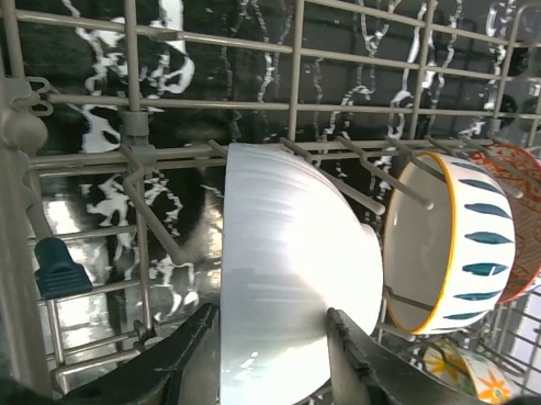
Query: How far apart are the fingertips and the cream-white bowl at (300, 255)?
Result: 2.0 centimeters
